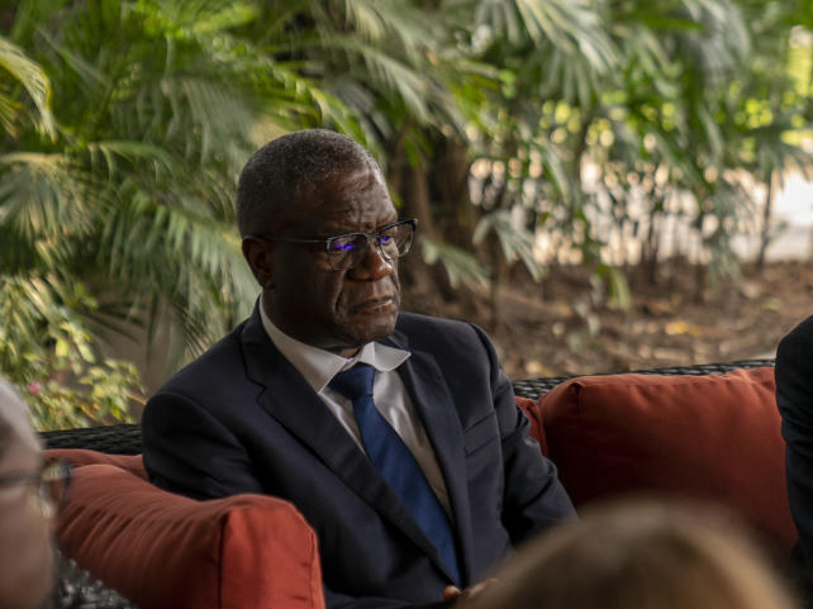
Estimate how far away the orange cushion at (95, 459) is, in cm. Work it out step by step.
Edge pixels: (49, 457), (143, 465)
Actual span: about 10.2 cm
Apparent span = sqrt((143 - 49)^2 + (465 - 457)^2) = 94 px
Focal length: about 3040 px
Distance from the camera = focal length * actual span / apparent span = 3040 * 10.2 / 94 = 329.9 cm
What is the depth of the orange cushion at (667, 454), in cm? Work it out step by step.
Edge pixels: (549, 454), (784, 454)
Actual span: about 27.3 cm
Apparent span = 784 - 549 = 235 px
Distance from the camera = focal length * actual span / apparent span = 3040 * 27.3 / 235 = 353.2 cm
